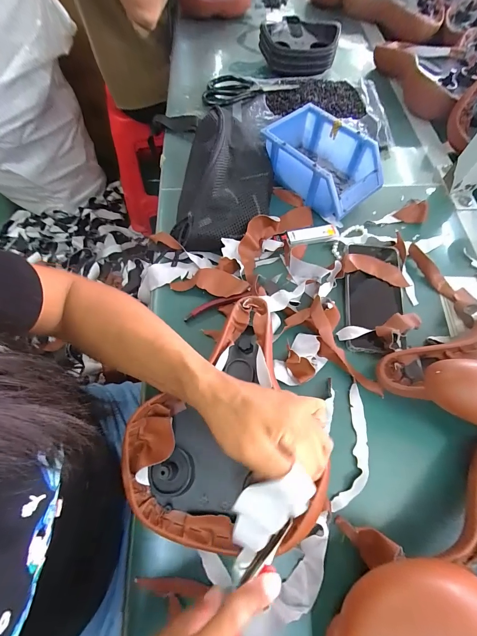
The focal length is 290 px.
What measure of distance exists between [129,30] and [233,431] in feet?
3.49

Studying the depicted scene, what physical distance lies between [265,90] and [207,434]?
0.67 meters

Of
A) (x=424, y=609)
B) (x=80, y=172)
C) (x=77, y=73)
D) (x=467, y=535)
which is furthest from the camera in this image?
(x=80, y=172)

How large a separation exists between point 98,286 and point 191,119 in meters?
0.45

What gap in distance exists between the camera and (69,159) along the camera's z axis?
1218 mm

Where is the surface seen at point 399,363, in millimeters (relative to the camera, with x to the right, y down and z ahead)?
(187, 53, 343)

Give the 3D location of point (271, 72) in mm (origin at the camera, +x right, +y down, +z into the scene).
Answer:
(79, -594, 713)

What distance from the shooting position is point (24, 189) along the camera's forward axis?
127.2 centimetres

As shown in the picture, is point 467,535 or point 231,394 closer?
point 231,394

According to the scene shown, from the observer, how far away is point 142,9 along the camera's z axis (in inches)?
26.78

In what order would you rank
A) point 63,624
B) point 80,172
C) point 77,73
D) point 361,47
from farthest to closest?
point 80,172, point 77,73, point 361,47, point 63,624

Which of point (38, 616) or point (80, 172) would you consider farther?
point (80, 172)

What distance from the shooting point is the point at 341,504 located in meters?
0.31

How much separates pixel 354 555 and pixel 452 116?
75.3 centimetres

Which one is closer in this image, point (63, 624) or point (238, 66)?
point (63, 624)

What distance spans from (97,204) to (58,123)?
371mm

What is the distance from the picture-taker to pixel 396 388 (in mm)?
337

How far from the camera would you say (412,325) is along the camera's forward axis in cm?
37.8

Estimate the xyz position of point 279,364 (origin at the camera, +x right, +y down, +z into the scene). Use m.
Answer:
(0.051, 0.058, 0.369)

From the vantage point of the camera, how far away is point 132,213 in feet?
4.58

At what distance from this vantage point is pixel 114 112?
3.437 feet

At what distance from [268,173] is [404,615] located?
1.639ft

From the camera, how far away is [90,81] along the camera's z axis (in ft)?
3.44
